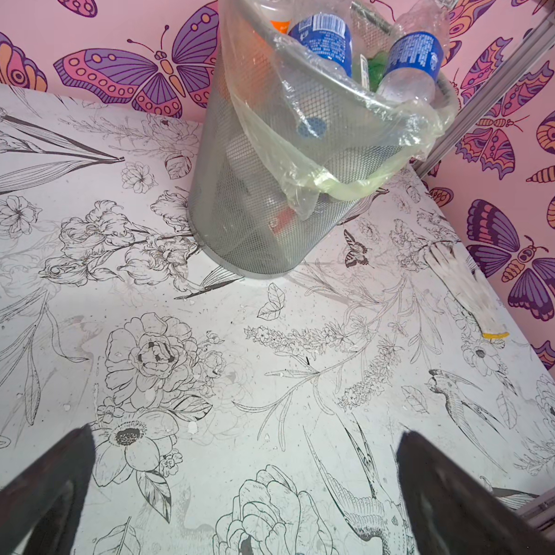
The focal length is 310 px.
Prompt: does the bottle seen at x=420, y=33 fall within 30 inches of gripper tips
True or false?
Response: True.

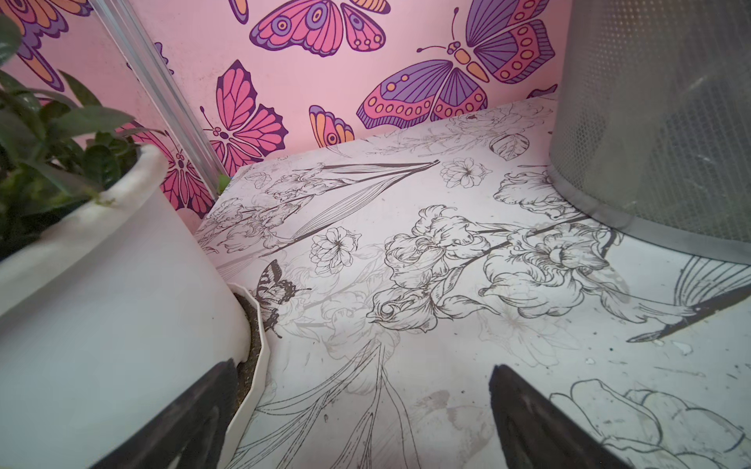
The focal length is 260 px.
Prompt: does the white flowerpot seen at x=121, y=311 fall within 7.3 inches of gripper tips
True or false?
Response: True.

